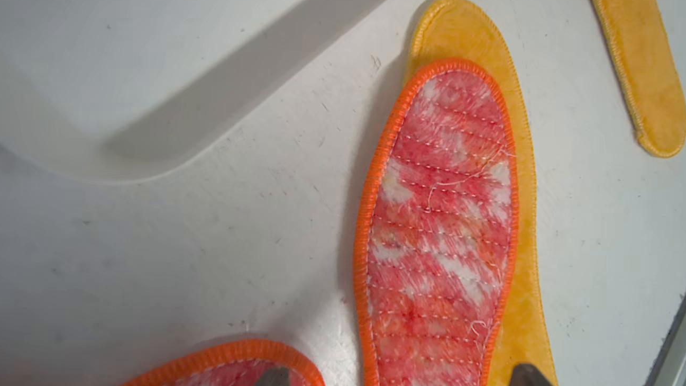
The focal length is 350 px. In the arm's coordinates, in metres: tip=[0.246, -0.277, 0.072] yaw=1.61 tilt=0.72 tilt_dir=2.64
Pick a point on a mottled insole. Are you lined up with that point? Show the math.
Mottled insole: at (438, 244)
Spot straight below the gripper: (321, 315)
Error right in the image ~ 0.049 m
Error up in the image ~ 0.027 m
Image right, in the arm's axes = (cos(yaw), sin(yaw)) = (cos(1.61), sin(1.61)) = (-0.039, 0.999)
Image up, in the arm's axes = (-sin(yaw), cos(yaw)) = (-0.999, -0.039)
Move = error right * image right + error up * image up = 0.049 * (-0.039, 0.999) + 0.027 * (-0.999, -0.039) = (-0.029, 0.048) m
New position = tip + move = (0.246, -0.277) + (-0.029, 0.048) = (0.217, -0.229) m
Length of the move = sqrt((-0.029)**2 + 0.048**2) = 0.056 m
Lined up (within 0.02 m)? 0.056 >= 0.02, so no
